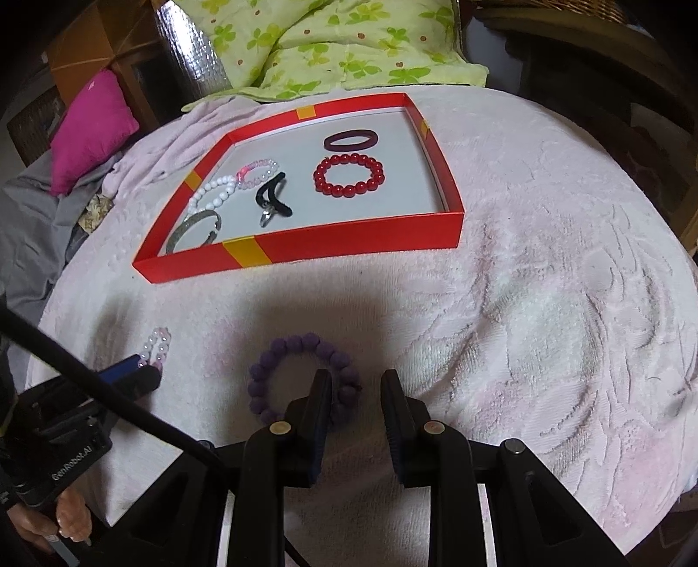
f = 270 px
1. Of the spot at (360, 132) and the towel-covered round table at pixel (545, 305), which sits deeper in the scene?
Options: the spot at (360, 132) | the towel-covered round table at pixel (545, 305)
the spot at (360, 132)
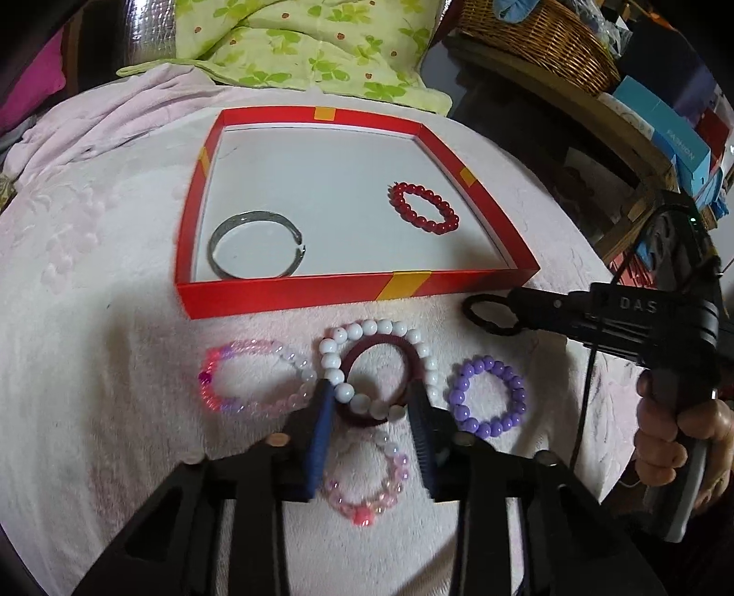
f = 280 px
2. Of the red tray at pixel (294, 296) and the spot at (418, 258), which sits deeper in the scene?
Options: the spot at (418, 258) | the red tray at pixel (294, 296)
the spot at (418, 258)
